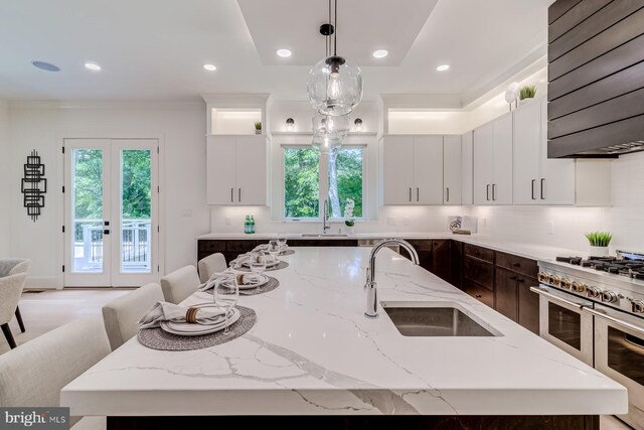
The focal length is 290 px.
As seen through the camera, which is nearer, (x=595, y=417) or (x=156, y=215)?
(x=595, y=417)

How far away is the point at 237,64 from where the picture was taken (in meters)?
3.41

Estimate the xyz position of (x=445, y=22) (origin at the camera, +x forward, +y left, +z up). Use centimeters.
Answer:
(261, -111, 173)

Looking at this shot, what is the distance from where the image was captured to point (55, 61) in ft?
11.1

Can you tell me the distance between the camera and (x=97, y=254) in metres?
4.76

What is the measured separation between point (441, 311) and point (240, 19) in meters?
2.82

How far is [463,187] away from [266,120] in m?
3.12

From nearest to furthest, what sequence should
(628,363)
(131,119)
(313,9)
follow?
(628,363)
(313,9)
(131,119)

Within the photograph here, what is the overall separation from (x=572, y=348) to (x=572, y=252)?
3.39ft

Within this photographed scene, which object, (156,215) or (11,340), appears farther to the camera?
(156,215)

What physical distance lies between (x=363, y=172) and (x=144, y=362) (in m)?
4.42

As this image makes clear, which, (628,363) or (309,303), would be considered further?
(628,363)

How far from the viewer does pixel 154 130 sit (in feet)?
15.6

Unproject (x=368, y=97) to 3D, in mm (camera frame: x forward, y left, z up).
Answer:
(4430, -714, 1796)

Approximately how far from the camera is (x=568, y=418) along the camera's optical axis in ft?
2.40

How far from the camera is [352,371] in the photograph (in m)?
0.73

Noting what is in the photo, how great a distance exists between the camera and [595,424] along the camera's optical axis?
717mm

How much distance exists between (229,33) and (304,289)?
262 centimetres

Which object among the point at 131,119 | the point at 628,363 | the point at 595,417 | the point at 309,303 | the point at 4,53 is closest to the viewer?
the point at 595,417

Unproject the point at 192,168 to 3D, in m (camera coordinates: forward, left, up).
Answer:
(4.78, 2.13, 0.76)

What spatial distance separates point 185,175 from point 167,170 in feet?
0.99

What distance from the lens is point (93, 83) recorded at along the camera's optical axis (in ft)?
13.1

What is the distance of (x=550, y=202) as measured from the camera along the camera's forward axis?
2777mm
